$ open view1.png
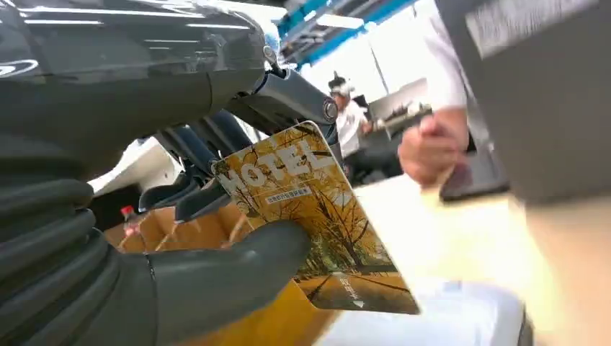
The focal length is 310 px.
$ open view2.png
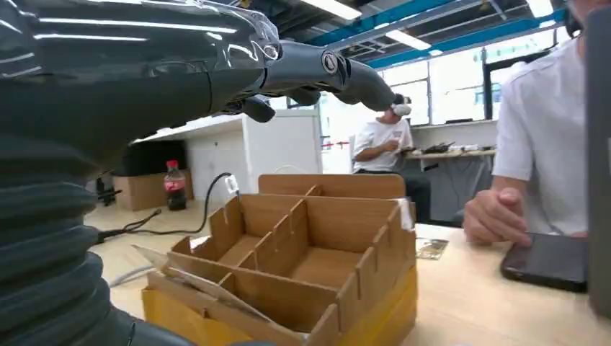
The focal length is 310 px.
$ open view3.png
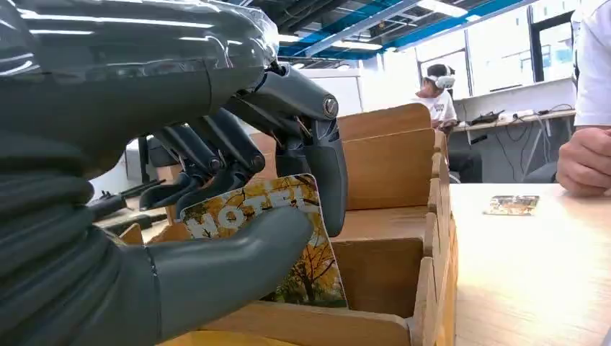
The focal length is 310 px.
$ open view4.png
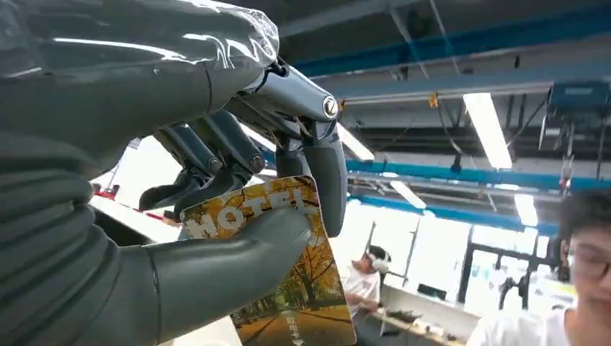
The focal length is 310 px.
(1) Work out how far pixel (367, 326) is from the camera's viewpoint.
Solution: 236.1 centimeters.
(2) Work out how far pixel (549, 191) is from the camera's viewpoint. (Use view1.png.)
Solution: 23.7 centimeters.
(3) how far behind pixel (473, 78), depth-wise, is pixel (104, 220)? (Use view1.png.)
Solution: 76.0 centimeters.
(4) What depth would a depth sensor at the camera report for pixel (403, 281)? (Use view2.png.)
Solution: 25.2 centimeters.
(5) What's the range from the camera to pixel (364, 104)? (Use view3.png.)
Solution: 64.9 centimeters.
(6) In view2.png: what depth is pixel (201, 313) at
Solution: 22.1 centimeters.
